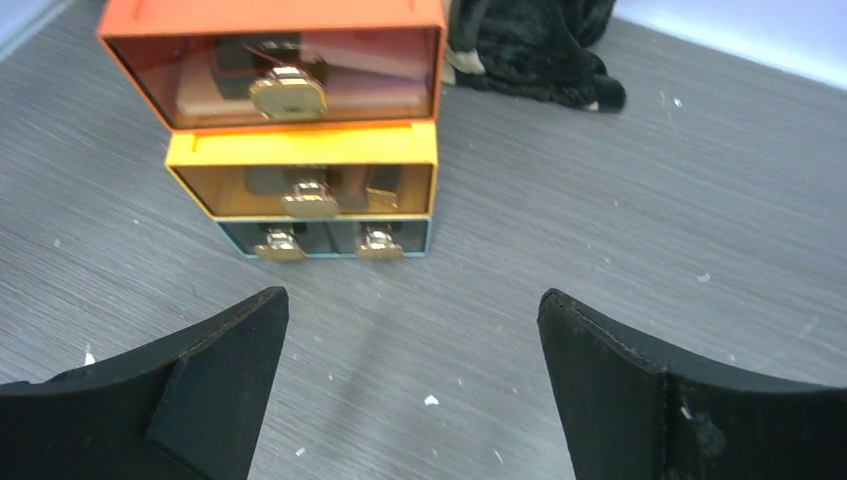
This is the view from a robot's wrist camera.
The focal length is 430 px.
fingertips to the drawer at column 245, row 64 ... 16.1 cm
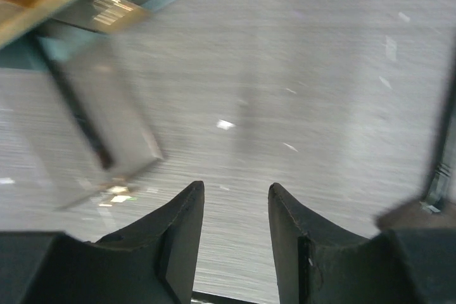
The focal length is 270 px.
fingertips to the slim black brush handle at column 445, row 155 ... 19.7 cm
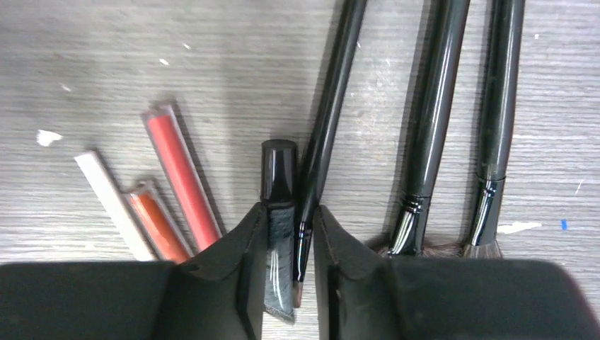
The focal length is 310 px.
fingertips to the thin white stick ... 9.4 cm
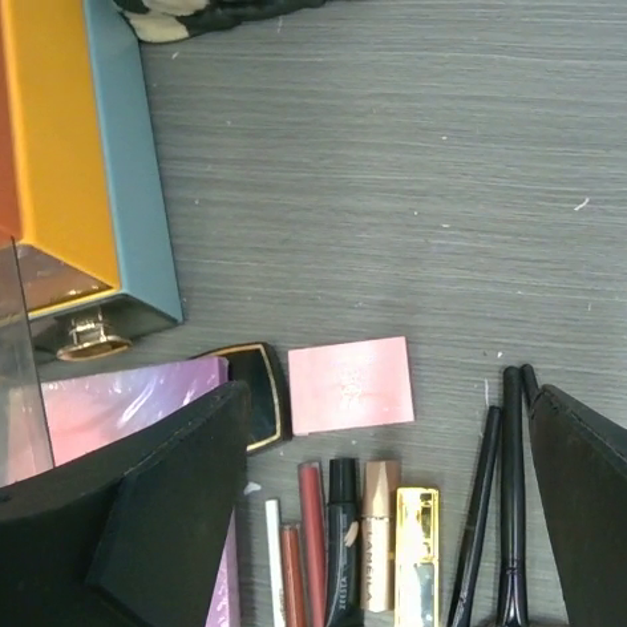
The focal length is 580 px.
fingertips to the pink palette at column 351, row 377 ... 19.8 cm
